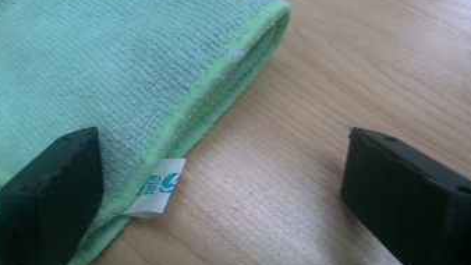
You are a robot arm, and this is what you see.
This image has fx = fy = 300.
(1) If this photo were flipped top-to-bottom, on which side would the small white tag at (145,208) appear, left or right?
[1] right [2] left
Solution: [2] left
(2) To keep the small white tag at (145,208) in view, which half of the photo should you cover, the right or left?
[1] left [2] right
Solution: [2] right
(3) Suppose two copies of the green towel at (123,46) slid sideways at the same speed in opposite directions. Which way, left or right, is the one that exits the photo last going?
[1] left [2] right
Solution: [2] right
